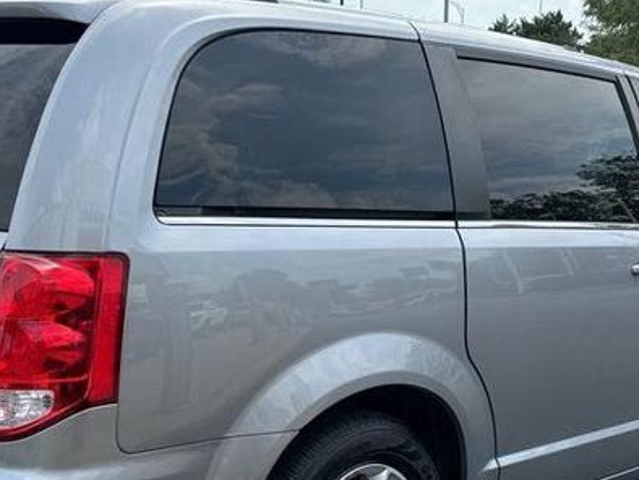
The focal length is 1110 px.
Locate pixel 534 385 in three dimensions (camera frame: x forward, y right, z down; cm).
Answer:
(346, 67, 45)

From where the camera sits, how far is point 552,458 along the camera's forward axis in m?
3.59

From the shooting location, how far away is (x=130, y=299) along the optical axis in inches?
96.0

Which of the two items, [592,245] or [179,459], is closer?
[179,459]

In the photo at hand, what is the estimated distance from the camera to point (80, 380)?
7.81 ft

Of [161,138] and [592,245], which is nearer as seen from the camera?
[161,138]

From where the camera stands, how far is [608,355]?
148 inches

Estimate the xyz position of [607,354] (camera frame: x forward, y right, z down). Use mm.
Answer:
(3737, 968, 385)

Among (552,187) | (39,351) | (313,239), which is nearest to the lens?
(39,351)

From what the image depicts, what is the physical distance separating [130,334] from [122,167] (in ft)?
1.25

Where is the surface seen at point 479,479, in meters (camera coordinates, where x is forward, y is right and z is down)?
(3.33, 0.48, 0.72)

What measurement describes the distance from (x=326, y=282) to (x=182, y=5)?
0.78 metres

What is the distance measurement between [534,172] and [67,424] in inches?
72.5

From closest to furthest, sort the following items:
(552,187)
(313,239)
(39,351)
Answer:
(39,351) < (313,239) < (552,187)

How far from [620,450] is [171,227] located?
6.89 ft

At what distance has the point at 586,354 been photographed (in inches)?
143

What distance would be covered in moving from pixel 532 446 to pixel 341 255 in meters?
1.09

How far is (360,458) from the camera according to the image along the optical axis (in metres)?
2.92

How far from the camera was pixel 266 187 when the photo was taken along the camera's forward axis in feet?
9.21

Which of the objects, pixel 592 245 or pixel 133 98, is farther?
pixel 592 245

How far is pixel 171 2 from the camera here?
2831 millimetres

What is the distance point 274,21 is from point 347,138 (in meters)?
0.37

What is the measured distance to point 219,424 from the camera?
258 cm
